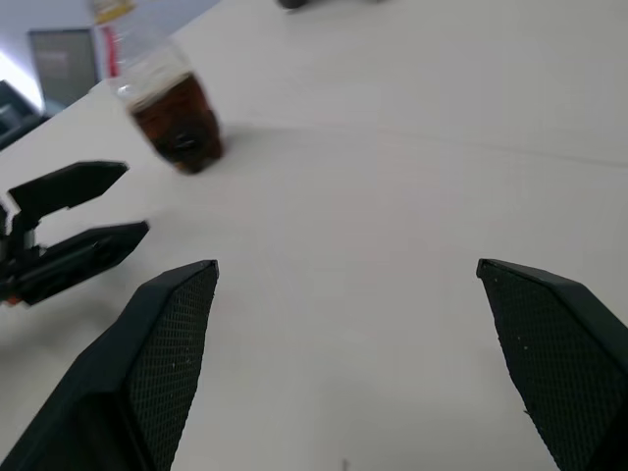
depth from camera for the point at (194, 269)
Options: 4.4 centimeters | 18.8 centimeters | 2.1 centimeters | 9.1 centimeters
9.1 centimeters
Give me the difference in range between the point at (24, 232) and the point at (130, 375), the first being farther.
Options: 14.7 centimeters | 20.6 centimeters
20.6 centimeters
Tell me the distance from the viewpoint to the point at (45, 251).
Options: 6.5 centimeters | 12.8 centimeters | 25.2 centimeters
25.2 centimeters
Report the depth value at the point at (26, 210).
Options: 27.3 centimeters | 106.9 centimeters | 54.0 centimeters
27.3 centimeters
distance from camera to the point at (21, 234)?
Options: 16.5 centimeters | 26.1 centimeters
26.1 centimeters
